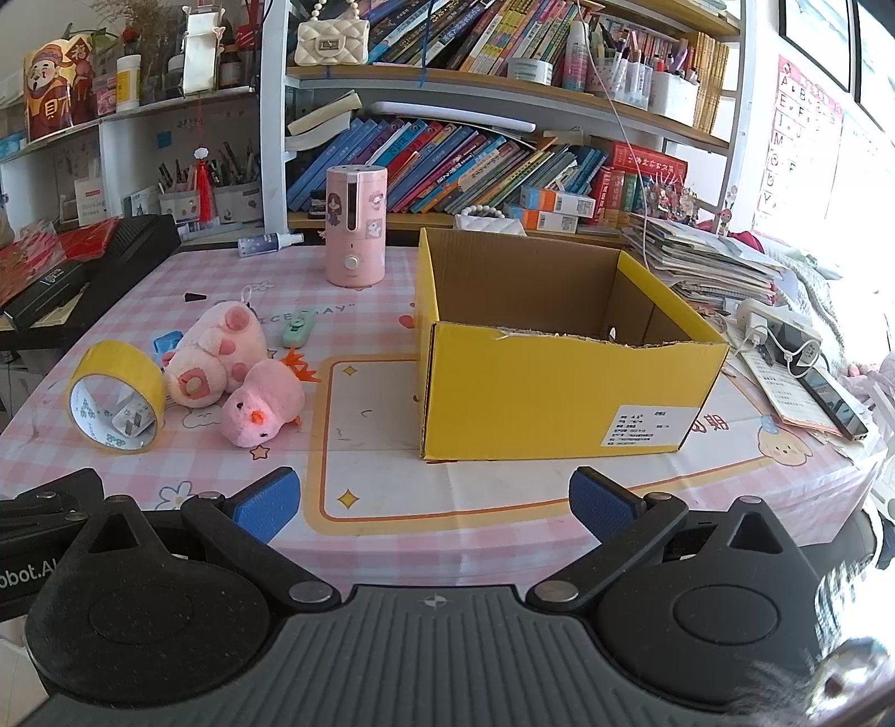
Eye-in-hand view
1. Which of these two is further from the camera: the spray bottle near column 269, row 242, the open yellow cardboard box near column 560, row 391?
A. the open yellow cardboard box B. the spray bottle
B
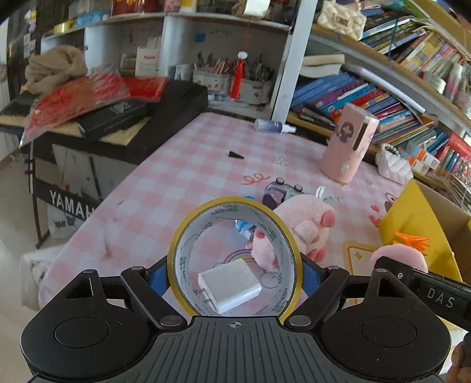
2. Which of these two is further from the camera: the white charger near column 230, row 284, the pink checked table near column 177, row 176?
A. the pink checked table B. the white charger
A
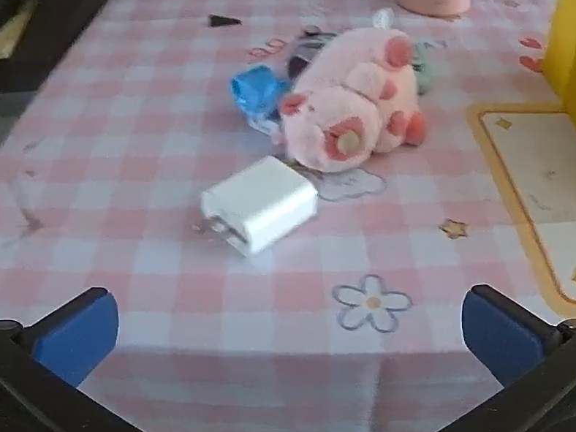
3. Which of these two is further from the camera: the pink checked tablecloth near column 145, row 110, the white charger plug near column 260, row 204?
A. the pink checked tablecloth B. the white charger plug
A
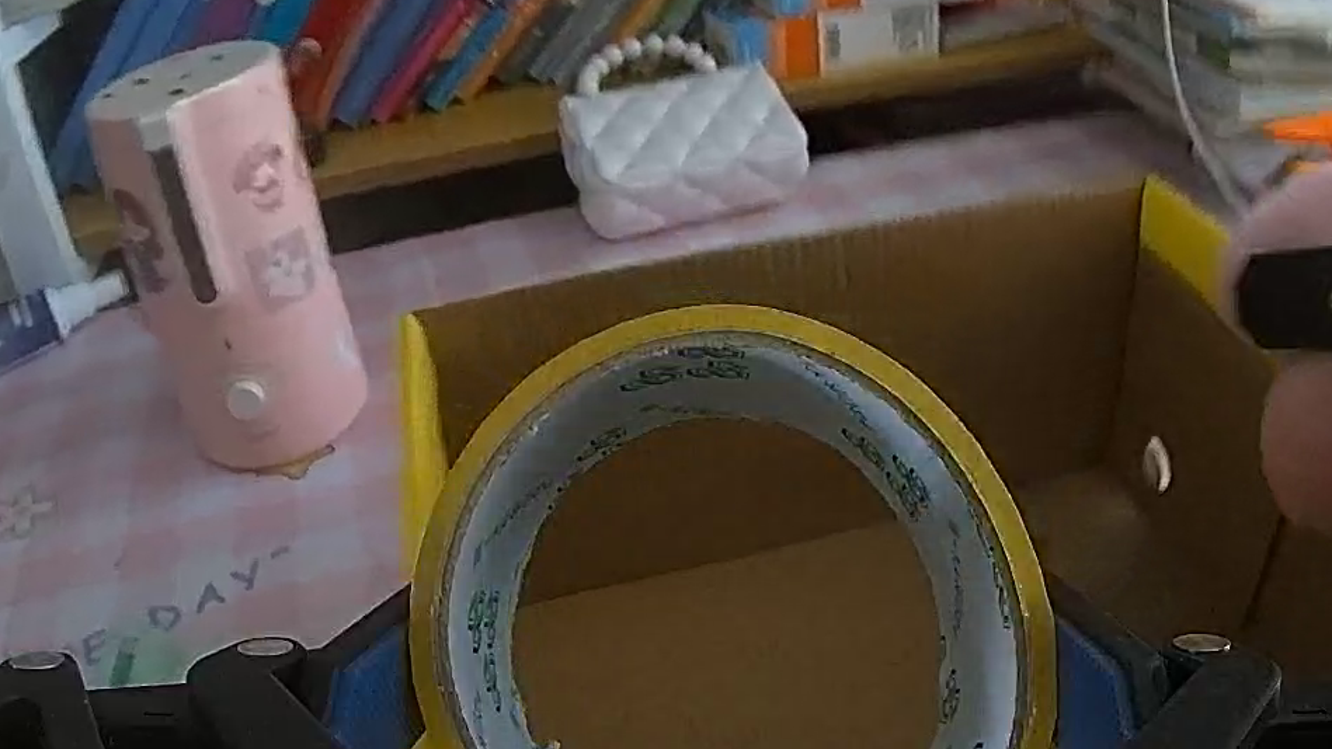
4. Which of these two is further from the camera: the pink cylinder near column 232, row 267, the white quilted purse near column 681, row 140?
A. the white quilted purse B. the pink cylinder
A
